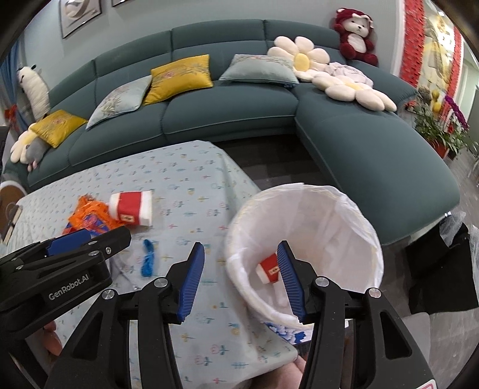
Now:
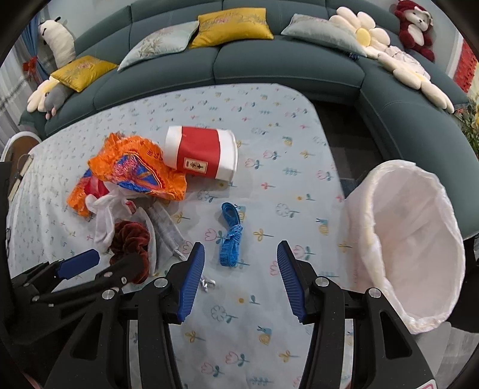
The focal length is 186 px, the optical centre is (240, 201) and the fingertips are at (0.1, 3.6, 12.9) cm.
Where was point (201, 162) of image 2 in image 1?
[130, 216]
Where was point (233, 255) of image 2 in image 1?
[148, 271]
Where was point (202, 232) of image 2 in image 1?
[135, 258]
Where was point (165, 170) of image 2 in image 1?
[114, 222]
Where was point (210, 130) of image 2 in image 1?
[137, 193]
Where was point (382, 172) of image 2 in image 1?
[257, 200]
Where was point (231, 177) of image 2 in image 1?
[148, 223]
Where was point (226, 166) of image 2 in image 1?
[144, 217]
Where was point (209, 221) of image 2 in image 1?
[139, 252]
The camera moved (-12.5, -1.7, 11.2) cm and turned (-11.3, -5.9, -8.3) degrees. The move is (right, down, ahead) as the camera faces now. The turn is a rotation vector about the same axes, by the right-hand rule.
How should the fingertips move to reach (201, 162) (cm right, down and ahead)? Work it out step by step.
Match in image 1: (130, 216)
Lens distortion: too large to triangulate
Depth by eye ≈ 20.2 cm
Right of the camera = (x - centre x) * depth / focal length = (201 - 240) * 20.2 / 186 = -4.2 cm
Down from the camera = (y - centre y) * depth / focal length = (162 - 201) * 20.2 / 186 = -4.2 cm
Offset = (right, down, depth) - fingertips = (-4.2, -4.2, 20.2) - (0.1, 3.6, 12.9) = (-4.3, -7.8, 7.3) cm
Between the fingers? no
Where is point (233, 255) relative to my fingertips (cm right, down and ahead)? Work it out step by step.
Match in image 1: (148, 271)
Lens distortion: too large to triangulate
Depth by eye ≈ 18.0 cm
Right of the camera ≈ -0.7 cm
Down from the camera ≈ 5.4 cm
Offset = (right, down, depth) - fingertips = (-0.7, 5.4, 18.0) - (0.1, 3.6, 12.9) = (-0.8, 1.8, 5.1) cm
Between the fingers? no
